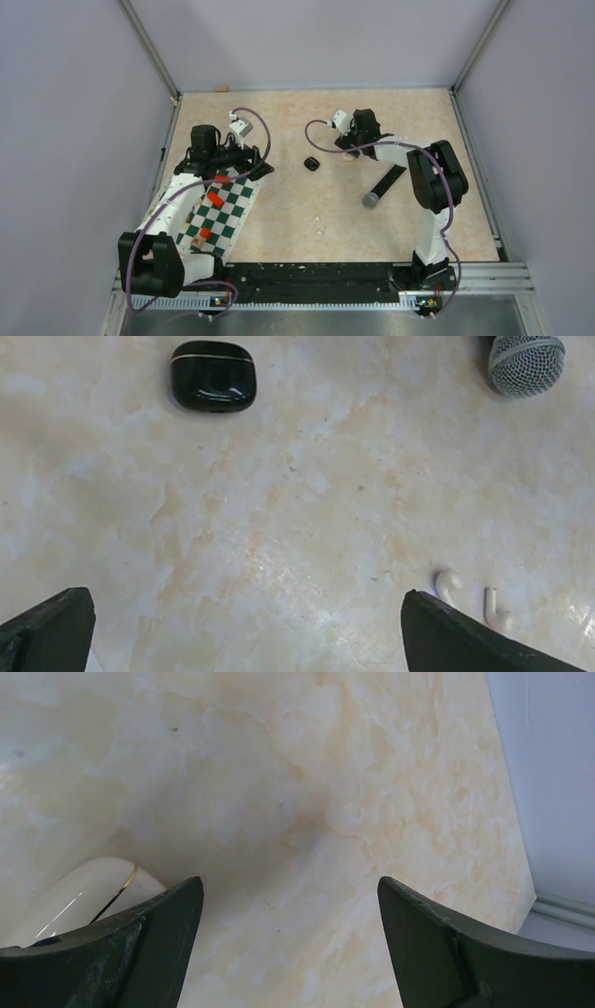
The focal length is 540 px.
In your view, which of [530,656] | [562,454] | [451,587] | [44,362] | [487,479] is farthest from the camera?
[562,454]

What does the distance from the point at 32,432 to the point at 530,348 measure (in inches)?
13.34

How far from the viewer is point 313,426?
0.37 meters

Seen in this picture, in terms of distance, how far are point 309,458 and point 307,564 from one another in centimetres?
7.1

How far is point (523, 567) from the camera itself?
404 millimetres

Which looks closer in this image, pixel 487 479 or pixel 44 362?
pixel 44 362

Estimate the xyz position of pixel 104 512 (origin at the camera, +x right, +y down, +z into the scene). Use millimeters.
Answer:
(-110, 5, 298)

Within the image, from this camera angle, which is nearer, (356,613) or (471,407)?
(356,613)

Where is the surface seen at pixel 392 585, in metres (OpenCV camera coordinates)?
(0.061, 0.054, 0.357)

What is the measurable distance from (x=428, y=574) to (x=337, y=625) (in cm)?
7.8

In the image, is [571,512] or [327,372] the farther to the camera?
[571,512]

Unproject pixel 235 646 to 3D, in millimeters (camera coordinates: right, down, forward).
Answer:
(-36, 82, 305)

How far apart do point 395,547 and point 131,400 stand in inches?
7.66

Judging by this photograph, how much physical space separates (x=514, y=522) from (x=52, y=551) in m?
0.32

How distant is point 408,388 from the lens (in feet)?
1.35

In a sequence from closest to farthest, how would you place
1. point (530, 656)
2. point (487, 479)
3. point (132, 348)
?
point (530, 656), point (132, 348), point (487, 479)

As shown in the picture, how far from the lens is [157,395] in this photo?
0.33 metres

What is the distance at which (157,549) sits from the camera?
0.996 feet

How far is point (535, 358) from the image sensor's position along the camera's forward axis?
0.40 metres

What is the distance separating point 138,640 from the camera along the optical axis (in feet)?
0.93

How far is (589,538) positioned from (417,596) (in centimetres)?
35.3

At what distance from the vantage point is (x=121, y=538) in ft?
0.97

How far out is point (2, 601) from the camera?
10.37 inches
